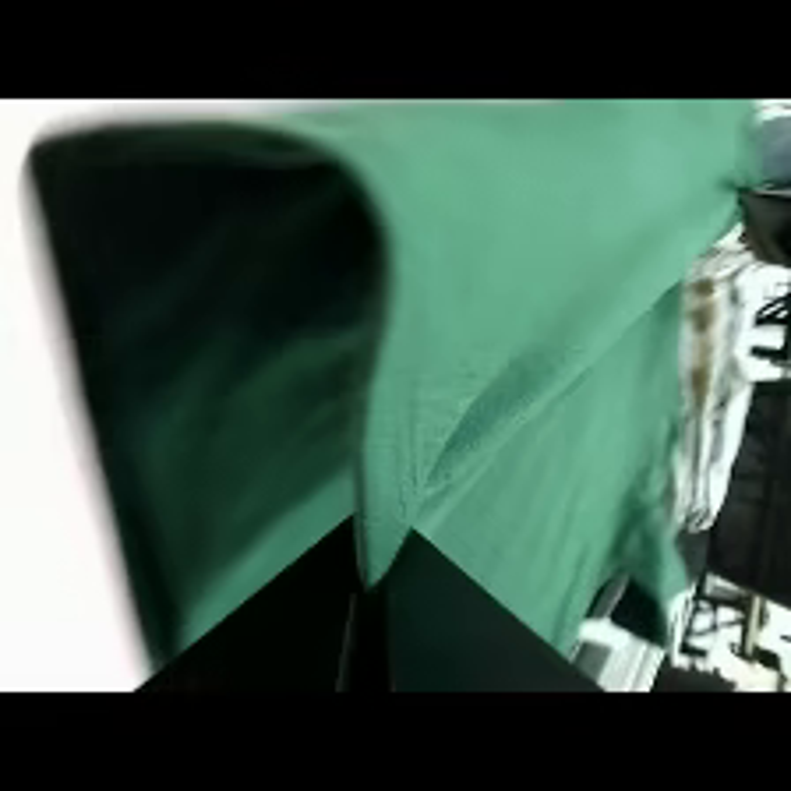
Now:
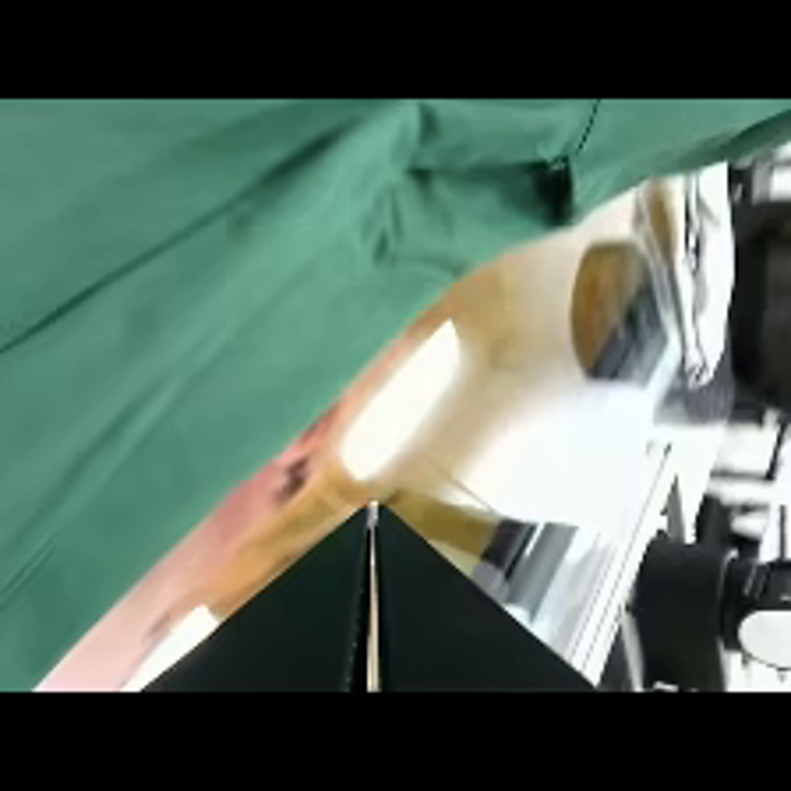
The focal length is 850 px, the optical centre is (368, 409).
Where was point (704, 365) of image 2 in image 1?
[707, 511]
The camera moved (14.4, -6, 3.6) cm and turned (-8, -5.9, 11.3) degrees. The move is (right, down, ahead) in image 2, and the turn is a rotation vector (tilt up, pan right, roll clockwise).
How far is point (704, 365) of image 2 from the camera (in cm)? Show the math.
Match in image 1: (707, 511)
Lens distortion: small
Corrected for the turn = (707, 511) rotated by (8, 5.9, -11.3) degrees = (815, 314)
Parallax in x = 815 - 704 = 111 px
Pixels from centre = 815 - 368 = 447 px
Depth = (focal length * move right - pixels from centre * move ahead) / parallax = (850 * 14.4 - 447 * 3.6) / 111 = (12240 - 1609.2) / 111 = 10630.8 / 111 = 95.8 cm
